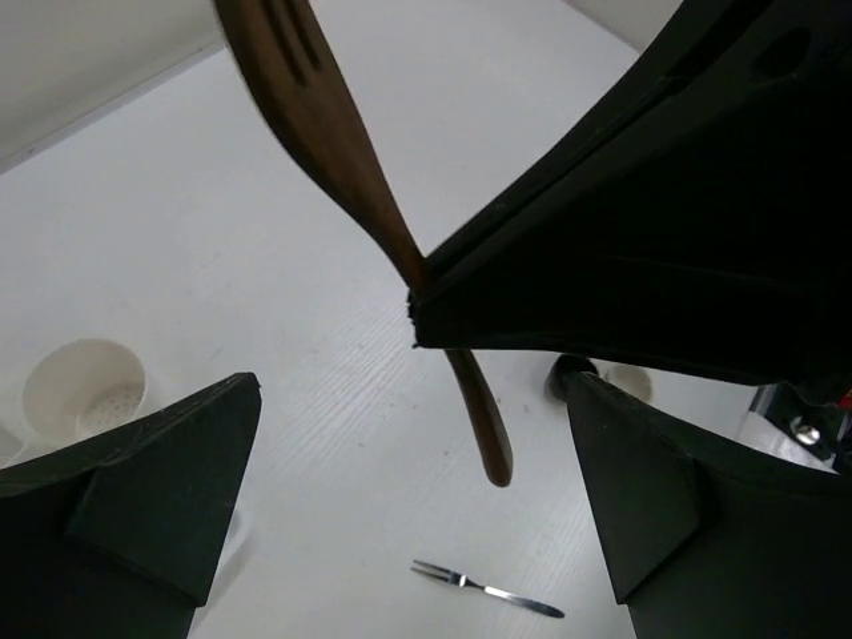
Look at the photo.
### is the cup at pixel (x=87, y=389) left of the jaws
yes

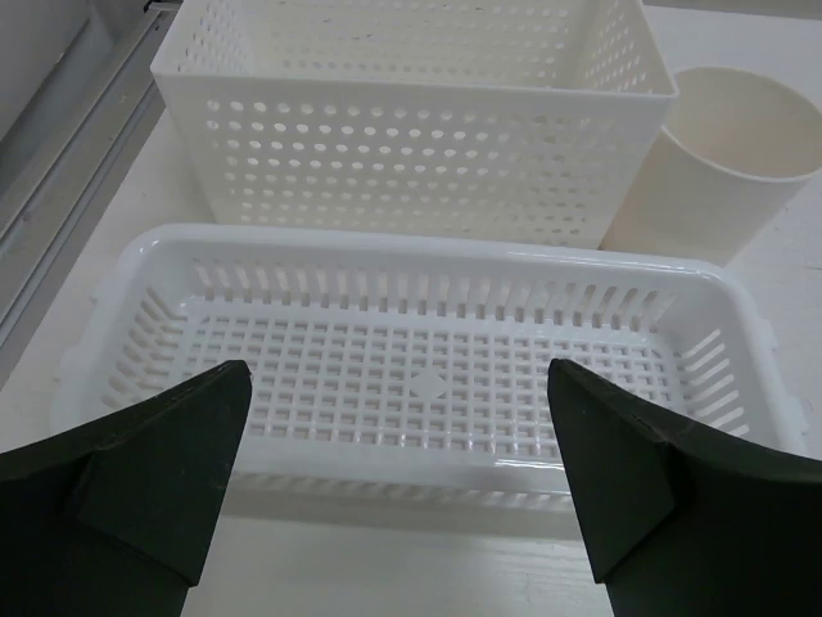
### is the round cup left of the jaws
no

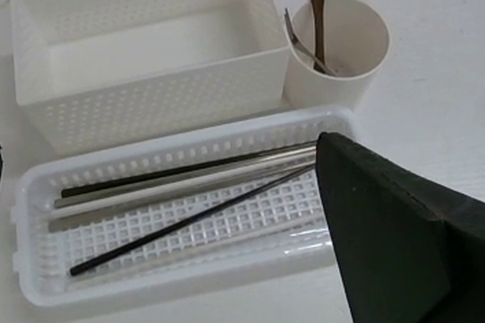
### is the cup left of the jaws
no

